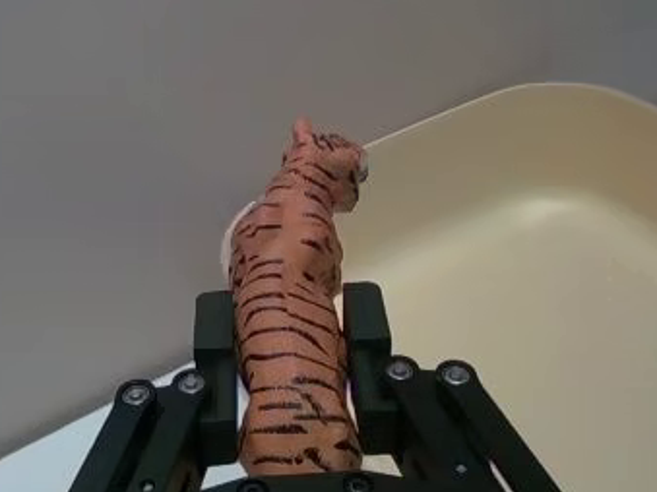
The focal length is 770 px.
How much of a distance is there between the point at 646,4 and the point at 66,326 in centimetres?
38.9

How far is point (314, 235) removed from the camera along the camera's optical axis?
166mm

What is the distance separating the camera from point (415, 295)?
0.418 metres

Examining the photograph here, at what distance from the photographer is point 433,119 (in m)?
0.404

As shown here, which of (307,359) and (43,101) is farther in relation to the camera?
(43,101)

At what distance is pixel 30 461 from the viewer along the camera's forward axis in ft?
1.133

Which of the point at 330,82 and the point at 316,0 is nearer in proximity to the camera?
the point at 316,0

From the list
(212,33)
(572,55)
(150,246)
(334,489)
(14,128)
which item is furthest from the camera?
(572,55)

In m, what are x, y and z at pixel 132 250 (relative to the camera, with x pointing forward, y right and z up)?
(0.348, -0.091, -0.002)

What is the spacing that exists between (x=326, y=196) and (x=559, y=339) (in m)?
0.257

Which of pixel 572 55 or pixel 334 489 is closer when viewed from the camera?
pixel 334 489

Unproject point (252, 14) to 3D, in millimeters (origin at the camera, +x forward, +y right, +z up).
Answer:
(316, -32, 98)

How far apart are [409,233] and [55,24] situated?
23.2 cm

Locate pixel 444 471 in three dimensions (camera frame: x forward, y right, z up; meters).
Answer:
(0.136, 0.019, -0.038)

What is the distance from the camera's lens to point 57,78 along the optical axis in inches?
11.00

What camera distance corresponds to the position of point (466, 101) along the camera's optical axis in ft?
1.406

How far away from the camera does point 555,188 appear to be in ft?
1.547

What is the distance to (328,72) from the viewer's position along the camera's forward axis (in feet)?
1.174

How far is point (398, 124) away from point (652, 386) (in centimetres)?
17.3

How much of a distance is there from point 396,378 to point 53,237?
0.695ft

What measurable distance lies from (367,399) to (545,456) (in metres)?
0.218

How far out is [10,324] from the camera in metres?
0.330

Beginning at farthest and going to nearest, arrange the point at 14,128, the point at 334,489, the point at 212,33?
1. the point at 212,33
2. the point at 14,128
3. the point at 334,489
